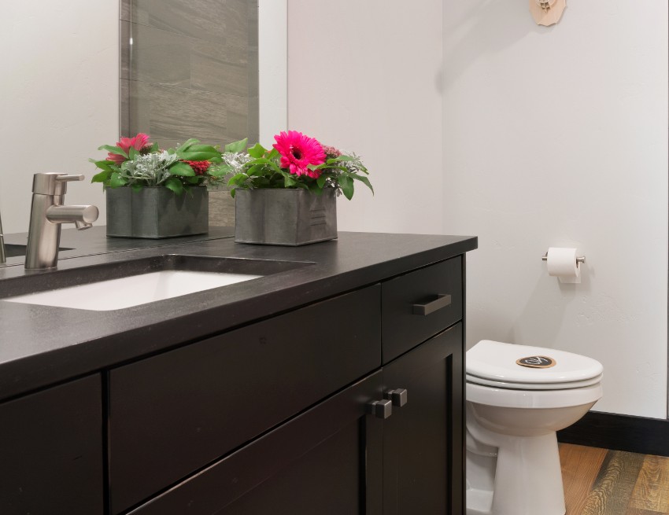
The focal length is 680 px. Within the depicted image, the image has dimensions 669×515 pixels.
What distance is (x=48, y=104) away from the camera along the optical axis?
1.21 meters

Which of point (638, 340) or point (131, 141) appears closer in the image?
point (131, 141)

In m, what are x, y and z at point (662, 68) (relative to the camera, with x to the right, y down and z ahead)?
(1.17, -0.68, 2.43)

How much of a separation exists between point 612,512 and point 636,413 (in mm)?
584

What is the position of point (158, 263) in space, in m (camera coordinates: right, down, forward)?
(-0.30, 0.01, 1.15)

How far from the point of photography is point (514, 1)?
8.73 feet

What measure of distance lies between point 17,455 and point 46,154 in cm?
83

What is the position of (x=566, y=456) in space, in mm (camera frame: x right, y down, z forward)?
(866, 744, 2551)

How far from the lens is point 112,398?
23.1 inches

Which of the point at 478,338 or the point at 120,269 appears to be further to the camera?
the point at 478,338

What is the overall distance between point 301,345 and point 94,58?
79 centimetres

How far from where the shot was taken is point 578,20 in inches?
101

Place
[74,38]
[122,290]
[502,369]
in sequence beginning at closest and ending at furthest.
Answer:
[122,290]
[74,38]
[502,369]

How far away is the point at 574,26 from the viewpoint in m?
2.56

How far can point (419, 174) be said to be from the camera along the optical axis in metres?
2.67

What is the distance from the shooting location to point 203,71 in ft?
5.28

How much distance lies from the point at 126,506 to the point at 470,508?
1.75 meters

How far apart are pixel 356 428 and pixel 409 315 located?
250mm

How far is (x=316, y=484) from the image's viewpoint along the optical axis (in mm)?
942

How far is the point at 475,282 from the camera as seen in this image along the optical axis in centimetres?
283

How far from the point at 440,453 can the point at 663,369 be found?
4.90 ft

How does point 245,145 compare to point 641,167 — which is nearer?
point 245,145

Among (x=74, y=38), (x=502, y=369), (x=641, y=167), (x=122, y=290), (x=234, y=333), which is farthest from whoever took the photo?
(x=641, y=167)
